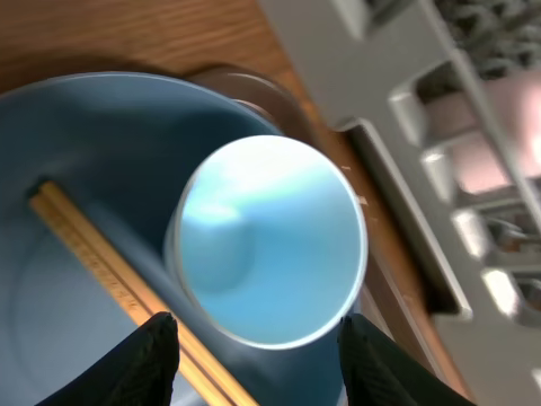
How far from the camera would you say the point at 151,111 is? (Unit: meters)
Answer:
The point at 151,111 sits about 0.175 m away.
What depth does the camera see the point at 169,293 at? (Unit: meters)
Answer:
Roughly 0.192 m from the viewpoint.
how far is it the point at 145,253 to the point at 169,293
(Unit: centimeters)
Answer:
It comes to 2.5 cm.
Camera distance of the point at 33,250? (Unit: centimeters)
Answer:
It's roughly 16.9 cm from the lens.
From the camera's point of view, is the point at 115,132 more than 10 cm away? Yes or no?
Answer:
Yes.
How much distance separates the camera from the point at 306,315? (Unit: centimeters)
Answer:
Estimated at 14.1 cm.
